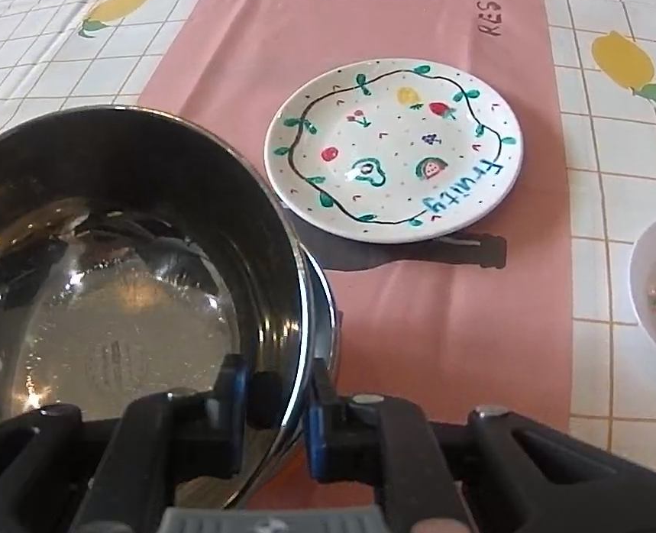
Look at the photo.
<question>Report the point-to-point distance between the point at (490, 340) and the point at (204, 256). (Unit: centimeters) Reply in plain English.</question>
<answer>The distance is about 15.1 centimeters.</answer>
<question>How far away from the viewer does the point at (641, 511) sit (centimeters)? Reply in plain English.</question>
<answer>About 5.9 centimeters from the camera.</answer>
<question>Camera-to-point at (422, 227) range (centimeters)? Reply in plain English.</question>
<answer>I'd say 27.5 centimeters.</answer>
<question>depth from camera for the point at (350, 443)
(Unit: centimeters) Reply in plain English.</question>
<answer>9.1 centimeters, roughly.</answer>
<question>How far away does the point at (268, 69) sit from the point where this was shot (centimeters)? Reply in plain English.</question>
<answer>I'd estimate 38.0 centimeters.</answer>
<question>Find the depth of the point at (413, 482). (Unit: centimeters) Reply in plain English.</question>
<answer>I'd estimate 7.0 centimeters.</answer>
<question>Which one's further back, the point at (490, 340) or the point at (204, 256)? Reply in plain English.</question>
<answer>It would be the point at (490, 340).</answer>
